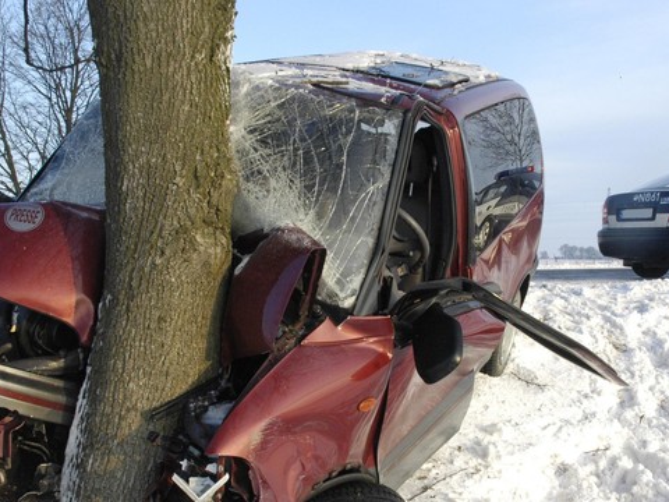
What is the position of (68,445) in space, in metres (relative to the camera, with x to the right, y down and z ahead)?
(-0.89, 0.65, 2.76)

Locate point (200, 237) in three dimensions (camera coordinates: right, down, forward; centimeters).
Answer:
(-46, -5, 281)

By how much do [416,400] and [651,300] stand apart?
4.81 m

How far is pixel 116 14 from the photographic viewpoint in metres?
2.81

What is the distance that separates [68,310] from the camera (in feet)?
9.11

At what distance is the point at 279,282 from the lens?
264 cm

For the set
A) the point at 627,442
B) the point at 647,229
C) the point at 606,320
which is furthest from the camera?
the point at 647,229

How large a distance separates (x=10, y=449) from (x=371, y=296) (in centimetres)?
138

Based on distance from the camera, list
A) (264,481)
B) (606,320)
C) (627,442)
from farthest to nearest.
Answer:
1. (606,320)
2. (627,442)
3. (264,481)

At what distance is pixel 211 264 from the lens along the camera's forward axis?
2.82 meters

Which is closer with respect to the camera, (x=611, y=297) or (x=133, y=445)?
(x=133, y=445)

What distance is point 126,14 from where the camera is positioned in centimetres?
280

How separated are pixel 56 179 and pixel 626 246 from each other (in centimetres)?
791

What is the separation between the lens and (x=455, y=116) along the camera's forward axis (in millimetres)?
4090

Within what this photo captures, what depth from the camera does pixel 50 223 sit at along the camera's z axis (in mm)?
2876

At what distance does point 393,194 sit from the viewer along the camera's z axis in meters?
3.33

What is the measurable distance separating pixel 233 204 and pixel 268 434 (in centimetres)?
101

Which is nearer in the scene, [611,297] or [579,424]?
[579,424]

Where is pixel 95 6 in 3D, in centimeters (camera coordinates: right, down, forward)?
(-83, -85, 285)

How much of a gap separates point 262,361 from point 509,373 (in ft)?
10.6

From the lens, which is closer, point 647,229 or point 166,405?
point 166,405

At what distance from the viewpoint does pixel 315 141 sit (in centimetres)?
348

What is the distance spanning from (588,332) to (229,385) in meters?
4.41
